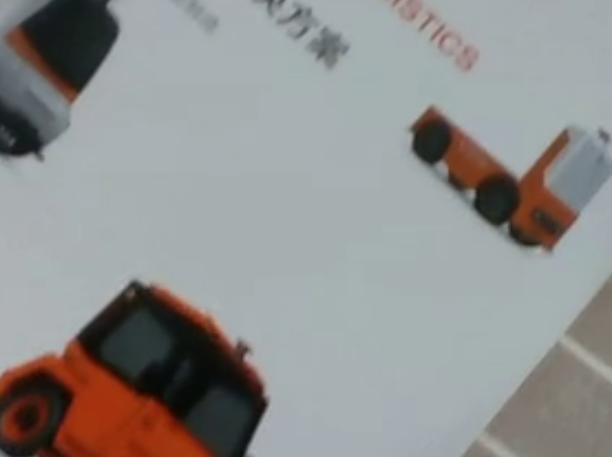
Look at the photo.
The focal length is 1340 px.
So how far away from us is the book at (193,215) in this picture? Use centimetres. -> 38.0 centimetres.
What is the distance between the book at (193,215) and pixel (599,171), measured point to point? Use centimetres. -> 12.6 centimetres.
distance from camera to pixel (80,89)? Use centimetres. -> 38.2 centimetres.
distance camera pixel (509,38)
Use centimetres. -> 41.2 centimetres.
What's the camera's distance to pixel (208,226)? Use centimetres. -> 38.0 centimetres.
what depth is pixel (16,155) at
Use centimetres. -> 37.4 centimetres.
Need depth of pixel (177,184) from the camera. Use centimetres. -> 38.1 centimetres.
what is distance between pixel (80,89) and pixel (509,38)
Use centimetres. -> 13.1 centimetres.
